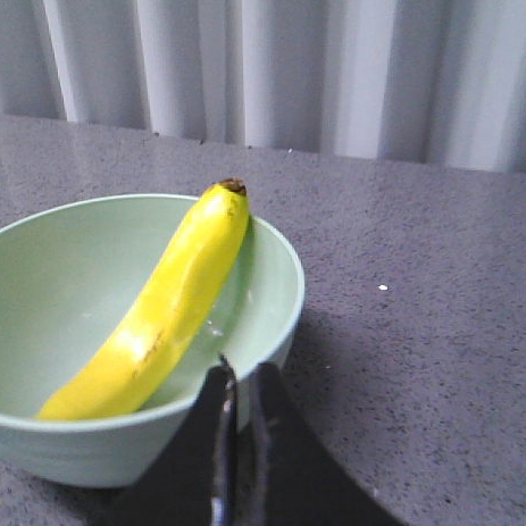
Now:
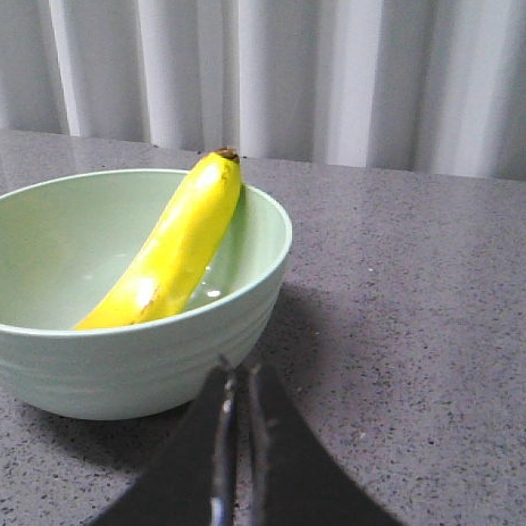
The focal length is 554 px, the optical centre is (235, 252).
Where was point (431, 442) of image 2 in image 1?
[448, 500]
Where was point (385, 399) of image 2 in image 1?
[400, 448]
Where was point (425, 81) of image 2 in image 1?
[441, 68]
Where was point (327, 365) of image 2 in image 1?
[339, 406]
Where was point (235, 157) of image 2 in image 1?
[242, 189]
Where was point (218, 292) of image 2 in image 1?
[224, 331]
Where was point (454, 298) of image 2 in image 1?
[471, 322]
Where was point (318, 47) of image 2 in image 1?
[327, 31]
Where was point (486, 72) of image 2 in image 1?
[507, 61]
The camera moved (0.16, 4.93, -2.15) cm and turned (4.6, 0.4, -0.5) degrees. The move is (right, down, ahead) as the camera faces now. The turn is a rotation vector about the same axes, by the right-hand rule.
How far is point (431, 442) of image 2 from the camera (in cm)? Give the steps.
In image 1: (448, 500)
Lens distortion: small
Without the rotation = (448, 500) rotated by (-4.6, -0.4, 0.5) degrees = (450, 557)
Disparity in y = 557 − 442 = 115 px
Pixels from centre = 557 − 252 = 305 px
Depth = (focal length × move down − pixels from centre × move ahead) ÷ disparity = (554 × 4.93 − 305 × (-2.15)) ÷ 115 = (2731.22 − (-655.75)) ÷ 115 = 3386.97 ÷ 115 = 29.5 cm
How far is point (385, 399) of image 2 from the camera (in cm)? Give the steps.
In image 1: (400, 448)
Lens distortion: small
Without the rotation = (400, 448) rotated by (-4.6, -0.4, 0.5) degrees = (399, 501)
Disparity in y = 501 − 399 = 102 px
Pixels from centre = 501 − 252 = 249 px
Depth = (focal length × move down − pixels from centre × move ahead) ÷ disparity = (554 × 4.93 − 249 × (-2.15)) ÷ 102 = (2731.22 − (-535.35)) ÷ 102 = 3266.57 ÷ 102 = 32.0 cm
